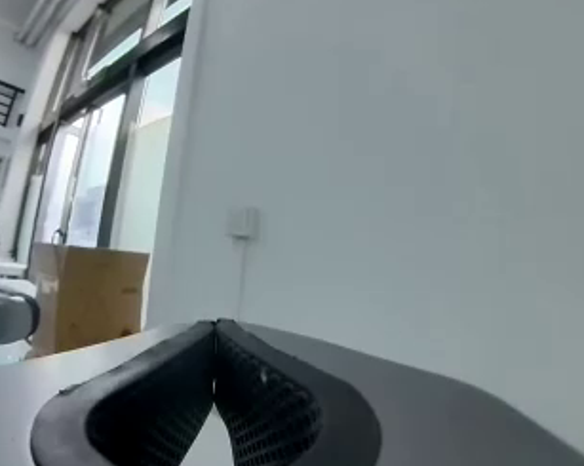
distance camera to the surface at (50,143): 239cm.
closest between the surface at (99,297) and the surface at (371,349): The surface at (371,349).
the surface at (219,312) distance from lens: 79cm.
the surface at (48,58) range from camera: 270cm.
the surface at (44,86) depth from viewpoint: 275cm.
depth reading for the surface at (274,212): 75cm.
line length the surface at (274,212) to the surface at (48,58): 466cm.
